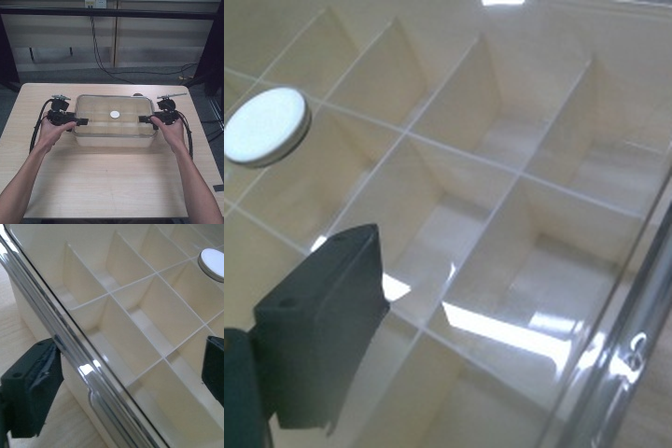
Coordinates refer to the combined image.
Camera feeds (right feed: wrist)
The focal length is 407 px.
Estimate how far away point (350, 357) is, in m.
0.079
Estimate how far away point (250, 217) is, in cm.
16.9
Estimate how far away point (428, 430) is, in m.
0.159
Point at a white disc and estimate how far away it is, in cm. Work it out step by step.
Pixel: (266, 126)
Edge pixels: (232, 161), (300, 94)
Size in pixels = √((300 − 232)² + (161 − 94)²) = 95 px
Actual size ≈ 3.4 cm
Depth = focal length × actual size ÷ size in pixels = 407 × 3.4 ÷ 95 = 14.6 cm
